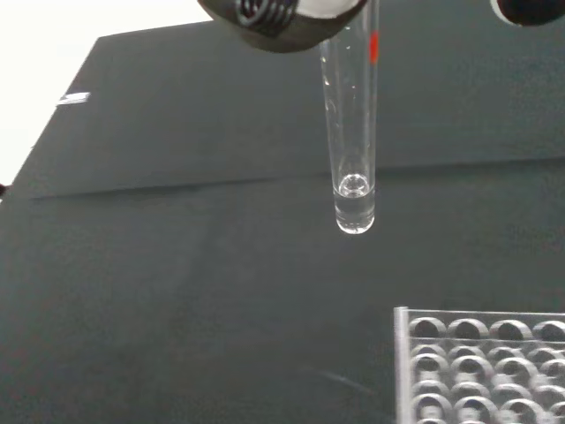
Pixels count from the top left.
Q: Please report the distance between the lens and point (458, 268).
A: Depth: 43.8 cm.
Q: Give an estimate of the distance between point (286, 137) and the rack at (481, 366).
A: Roughly 32.4 cm.
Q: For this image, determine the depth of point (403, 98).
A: Depth: 59.5 cm.
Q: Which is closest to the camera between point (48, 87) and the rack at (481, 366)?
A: I'd say the rack at (481, 366).
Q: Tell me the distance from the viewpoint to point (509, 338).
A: Roughly 36.0 cm from the viewpoint.
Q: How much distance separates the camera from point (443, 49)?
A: It's 63.6 cm away.
